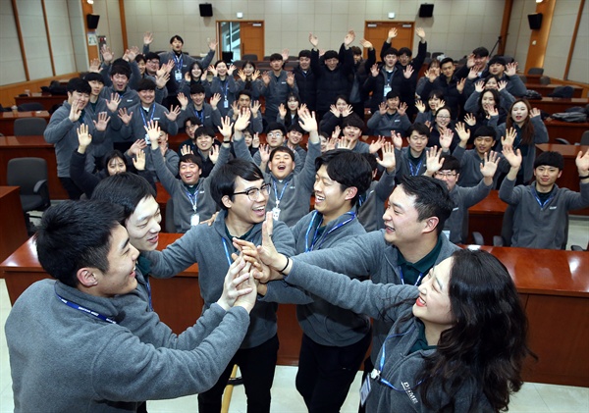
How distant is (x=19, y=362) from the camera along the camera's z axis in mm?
1118

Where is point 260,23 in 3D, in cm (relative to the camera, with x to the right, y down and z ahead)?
(-115, -626, 1376)

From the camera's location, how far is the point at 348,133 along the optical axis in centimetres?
419

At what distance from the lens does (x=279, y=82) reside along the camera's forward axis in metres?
6.89

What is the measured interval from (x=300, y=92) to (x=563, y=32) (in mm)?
8222

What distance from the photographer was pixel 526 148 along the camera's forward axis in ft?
14.4

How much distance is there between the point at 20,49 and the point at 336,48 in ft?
30.4

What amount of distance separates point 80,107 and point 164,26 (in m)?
11.3

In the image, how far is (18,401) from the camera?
1.14 meters

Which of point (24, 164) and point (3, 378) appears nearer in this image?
point (3, 378)

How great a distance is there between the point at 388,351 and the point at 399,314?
0.51 ft

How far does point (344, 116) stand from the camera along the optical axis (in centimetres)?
539

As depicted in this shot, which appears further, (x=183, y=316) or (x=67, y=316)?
(x=183, y=316)

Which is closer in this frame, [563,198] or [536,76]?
[563,198]

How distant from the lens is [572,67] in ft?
33.8

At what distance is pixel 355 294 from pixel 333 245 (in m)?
0.40

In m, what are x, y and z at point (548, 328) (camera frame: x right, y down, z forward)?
(1.60, 0.77, 2.55)

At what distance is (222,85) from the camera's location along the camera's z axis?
6.84 m

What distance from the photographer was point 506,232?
3412 mm

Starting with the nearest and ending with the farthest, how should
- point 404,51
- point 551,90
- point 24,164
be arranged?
point 24,164 → point 404,51 → point 551,90

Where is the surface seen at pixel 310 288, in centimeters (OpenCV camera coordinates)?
(6, 30, 145)

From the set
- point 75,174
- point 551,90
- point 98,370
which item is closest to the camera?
point 98,370

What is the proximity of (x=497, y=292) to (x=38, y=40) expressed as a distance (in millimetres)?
12640
